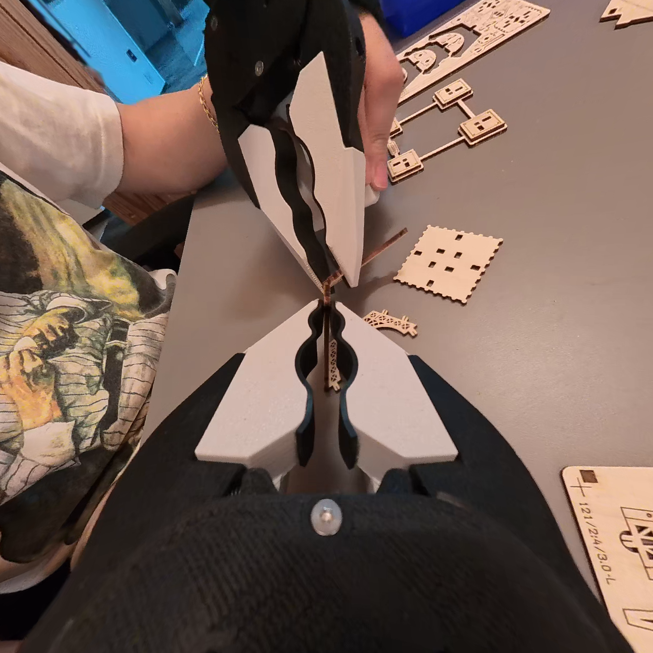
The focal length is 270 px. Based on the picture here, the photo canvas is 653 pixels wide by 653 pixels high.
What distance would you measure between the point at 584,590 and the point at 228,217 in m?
0.344

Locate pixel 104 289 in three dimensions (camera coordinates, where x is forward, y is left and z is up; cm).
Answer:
(28.4, 23.0, 3.8)

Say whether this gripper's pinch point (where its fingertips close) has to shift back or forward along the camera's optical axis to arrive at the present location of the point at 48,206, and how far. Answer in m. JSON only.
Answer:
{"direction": "forward", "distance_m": 0.115}

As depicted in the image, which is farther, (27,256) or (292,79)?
(27,256)

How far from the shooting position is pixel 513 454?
0.064 metres

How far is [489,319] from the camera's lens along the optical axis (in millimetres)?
146

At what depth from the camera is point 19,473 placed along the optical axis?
196mm

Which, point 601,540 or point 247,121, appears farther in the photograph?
point 247,121

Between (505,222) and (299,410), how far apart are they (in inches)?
6.71

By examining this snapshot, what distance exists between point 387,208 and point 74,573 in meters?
0.229

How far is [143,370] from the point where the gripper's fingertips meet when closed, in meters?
0.214

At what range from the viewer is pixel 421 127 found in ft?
0.773

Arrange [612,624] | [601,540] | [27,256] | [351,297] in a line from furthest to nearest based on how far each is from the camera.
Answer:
[27,256] → [351,297] → [601,540] → [612,624]

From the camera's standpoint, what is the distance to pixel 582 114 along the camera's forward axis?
175mm

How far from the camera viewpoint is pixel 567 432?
113 mm

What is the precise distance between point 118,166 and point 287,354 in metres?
0.363

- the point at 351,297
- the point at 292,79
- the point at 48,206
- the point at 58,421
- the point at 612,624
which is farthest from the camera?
the point at 48,206

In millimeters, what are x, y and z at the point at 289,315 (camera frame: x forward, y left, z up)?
(205, 28, 9)

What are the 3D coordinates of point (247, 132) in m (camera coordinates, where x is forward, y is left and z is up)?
(0.153, 0.044, 0.109)

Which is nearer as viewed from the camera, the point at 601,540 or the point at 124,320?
the point at 601,540

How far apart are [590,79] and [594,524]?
0.869 ft

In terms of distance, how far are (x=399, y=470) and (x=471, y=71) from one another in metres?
0.331

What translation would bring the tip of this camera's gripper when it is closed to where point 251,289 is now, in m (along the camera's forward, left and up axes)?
(0.083, 0.065, 0.017)

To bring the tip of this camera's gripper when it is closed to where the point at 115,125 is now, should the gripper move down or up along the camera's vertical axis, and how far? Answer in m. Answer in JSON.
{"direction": "up", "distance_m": 0.199}

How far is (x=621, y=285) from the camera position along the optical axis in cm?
12.8

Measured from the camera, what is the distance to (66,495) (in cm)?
22.2

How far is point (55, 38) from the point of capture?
0.655m
